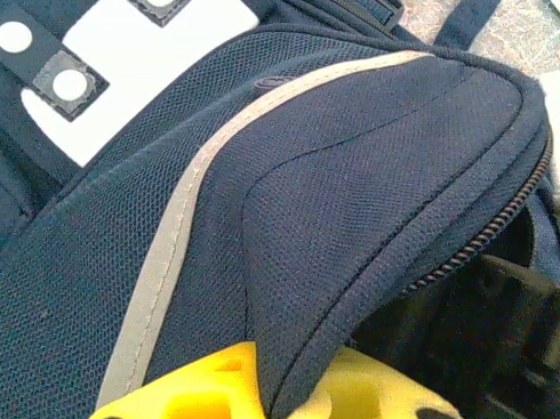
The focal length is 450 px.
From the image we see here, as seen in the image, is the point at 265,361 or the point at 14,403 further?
the point at 14,403

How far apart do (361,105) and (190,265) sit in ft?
0.164

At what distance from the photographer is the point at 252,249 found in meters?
0.080

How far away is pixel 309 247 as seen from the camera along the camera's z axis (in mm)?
73

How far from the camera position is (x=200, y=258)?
97 millimetres

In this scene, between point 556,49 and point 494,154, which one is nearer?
point 494,154

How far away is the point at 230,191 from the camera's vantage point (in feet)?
0.307

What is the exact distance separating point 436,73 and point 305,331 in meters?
0.062

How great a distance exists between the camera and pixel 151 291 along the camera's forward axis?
0.333 feet

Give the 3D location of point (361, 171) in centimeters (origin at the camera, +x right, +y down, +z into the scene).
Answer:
(1.5, -0.7, 8.0)

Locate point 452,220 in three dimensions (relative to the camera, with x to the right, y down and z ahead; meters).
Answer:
(0.026, 0.002, 0.069)

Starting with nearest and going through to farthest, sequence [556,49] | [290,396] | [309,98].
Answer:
1. [290,396]
2. [309,98]
3. [556,49]

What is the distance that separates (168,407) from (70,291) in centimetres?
5.8

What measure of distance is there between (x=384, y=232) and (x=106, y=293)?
2.78 inches

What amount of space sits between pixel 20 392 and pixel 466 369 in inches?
4.12

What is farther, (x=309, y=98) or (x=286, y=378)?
(x=309, y=98)

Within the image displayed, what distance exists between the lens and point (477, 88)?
0.289ft

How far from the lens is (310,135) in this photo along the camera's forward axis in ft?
0.298

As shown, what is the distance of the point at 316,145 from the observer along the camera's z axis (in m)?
0.088

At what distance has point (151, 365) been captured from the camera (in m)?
0.098

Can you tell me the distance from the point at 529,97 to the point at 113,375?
103 millimetres

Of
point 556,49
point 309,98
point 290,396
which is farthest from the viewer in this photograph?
point 556,49

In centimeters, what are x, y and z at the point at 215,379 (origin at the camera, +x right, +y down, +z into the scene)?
(-1.0, 2.7, 7.3)
